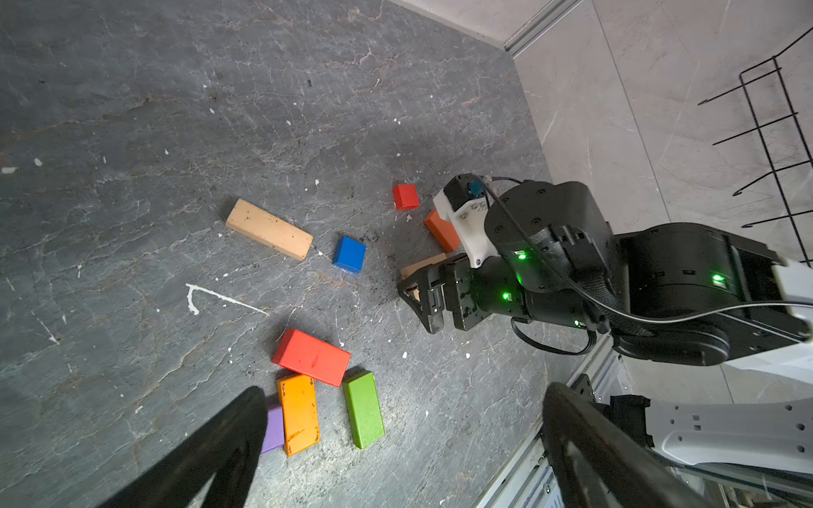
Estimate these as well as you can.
Operator: If a robot cleared objects in order of distance from the camera, farthest first, would the long tan block located at [250, 219] be cleared before the red cube located at [405, 193]?
Robot: no
Operator: A helper must lay a rope straight from the camera to one object. Which requires the longest rope, the red cube located at [405, 193] or the long tan block located at [250, 219]?
Robot: the red cube
Operator: Which side of the photo, top or bottom, should a crop start from so that the long tan block located at [250, 219] disappears before the green bar?
Robot: top
Operator: A hand reaching in from which edge of the photo is less likely to knock the long tan block located at [250, 219], left or right?
Robot: right
Operator: Turning the image 90 degrees counterclockwise, in which half would the long tan block located at [250, 219] land, bottom or top?
Robot: bottom
